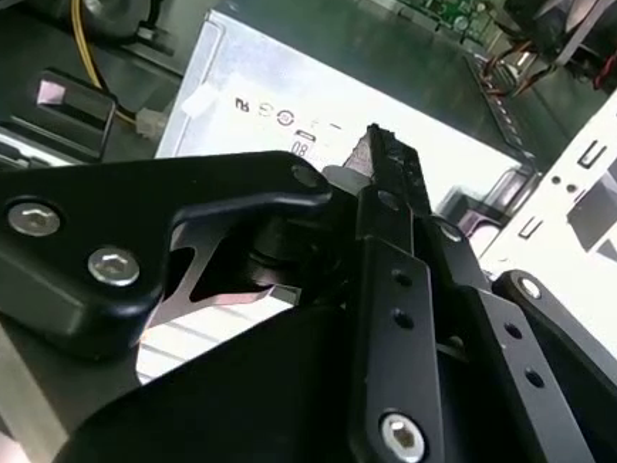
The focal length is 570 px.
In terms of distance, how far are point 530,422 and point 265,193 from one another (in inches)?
2.36

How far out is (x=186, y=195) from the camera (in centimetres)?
9.7

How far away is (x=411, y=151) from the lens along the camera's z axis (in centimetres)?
16.0

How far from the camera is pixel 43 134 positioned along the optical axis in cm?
23.0

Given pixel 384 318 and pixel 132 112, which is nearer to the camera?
pixel 384 318

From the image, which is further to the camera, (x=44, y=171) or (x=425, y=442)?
(x=44, y=171)

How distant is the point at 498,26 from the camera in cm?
30.7

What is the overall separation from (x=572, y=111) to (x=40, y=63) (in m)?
0.263

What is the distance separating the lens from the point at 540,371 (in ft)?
0.282

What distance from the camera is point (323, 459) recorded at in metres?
0.067

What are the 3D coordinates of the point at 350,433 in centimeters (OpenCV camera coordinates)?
(0.5, 2.2, 6.4)

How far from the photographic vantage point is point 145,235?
0.277 ft

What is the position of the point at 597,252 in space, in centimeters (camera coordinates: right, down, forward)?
(20.1, 1.4, 38.0)

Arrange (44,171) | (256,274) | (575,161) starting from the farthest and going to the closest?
1. (575,161)
2. (256,274)
3. (44,171)

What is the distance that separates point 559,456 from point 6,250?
2.91 inches

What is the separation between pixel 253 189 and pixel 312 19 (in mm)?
161

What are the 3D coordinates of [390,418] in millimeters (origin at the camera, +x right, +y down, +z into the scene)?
(10, 22, 67)

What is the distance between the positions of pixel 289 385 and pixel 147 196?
3.9 centimetres

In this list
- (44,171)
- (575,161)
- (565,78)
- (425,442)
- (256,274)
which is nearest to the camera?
(425,442)

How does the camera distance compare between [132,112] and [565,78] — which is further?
[132,112]

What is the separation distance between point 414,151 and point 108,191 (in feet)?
0.315

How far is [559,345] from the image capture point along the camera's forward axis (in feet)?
0.342

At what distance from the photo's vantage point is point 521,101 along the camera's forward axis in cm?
27.9
